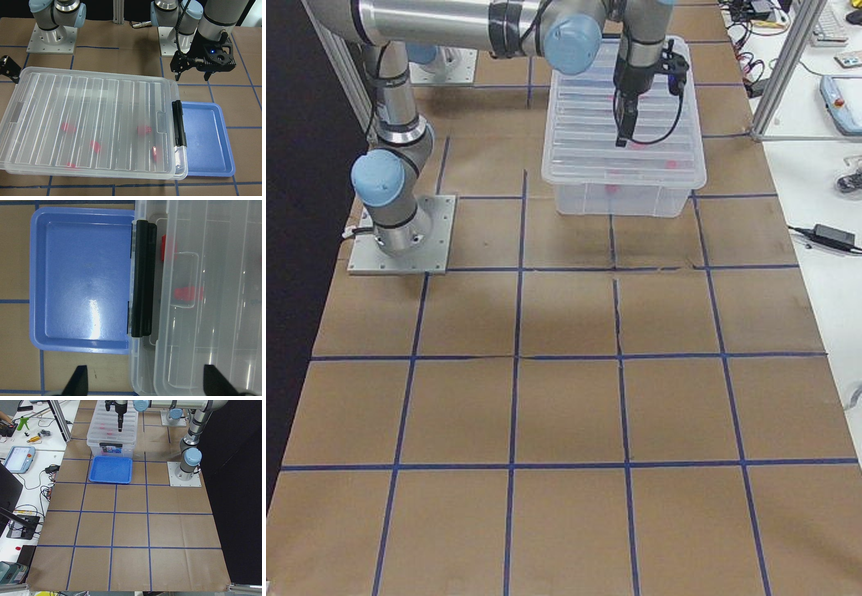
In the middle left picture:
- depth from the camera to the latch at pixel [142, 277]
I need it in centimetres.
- Approximately 28.9 cm
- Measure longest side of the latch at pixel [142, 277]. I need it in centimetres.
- Approximately 17.7 cm
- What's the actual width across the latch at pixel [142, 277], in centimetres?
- Approximately 3.2 cm
